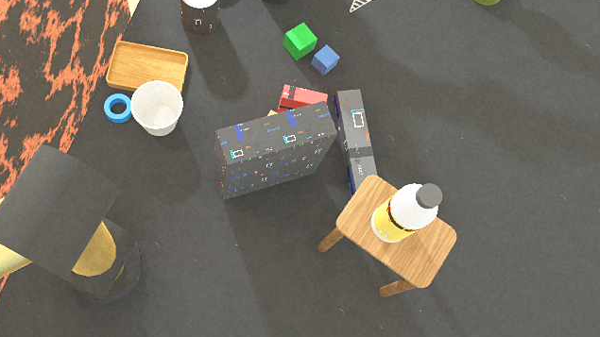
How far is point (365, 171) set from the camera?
1.12 meters

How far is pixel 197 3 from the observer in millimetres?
1091

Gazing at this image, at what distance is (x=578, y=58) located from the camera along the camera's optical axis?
130.5cm

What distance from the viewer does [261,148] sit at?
917mm

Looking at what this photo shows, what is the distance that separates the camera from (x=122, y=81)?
1.14m

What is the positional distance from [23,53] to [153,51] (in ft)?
1.38

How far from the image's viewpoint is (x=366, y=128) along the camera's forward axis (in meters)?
1.15

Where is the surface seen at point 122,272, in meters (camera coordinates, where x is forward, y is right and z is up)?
(1.012, -0.294, -0.172)

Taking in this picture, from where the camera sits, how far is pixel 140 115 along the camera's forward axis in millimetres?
1101

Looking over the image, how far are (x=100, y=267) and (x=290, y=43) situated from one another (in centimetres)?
56.9

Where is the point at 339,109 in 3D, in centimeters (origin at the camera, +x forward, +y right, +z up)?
(115.7, 7.3, 11.0)

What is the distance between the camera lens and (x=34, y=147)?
1648 millimetres

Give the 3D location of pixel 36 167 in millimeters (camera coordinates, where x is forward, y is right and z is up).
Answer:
(586, -257, 1)

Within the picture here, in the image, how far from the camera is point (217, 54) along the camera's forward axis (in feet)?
3.90

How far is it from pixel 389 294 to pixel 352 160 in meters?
0.24
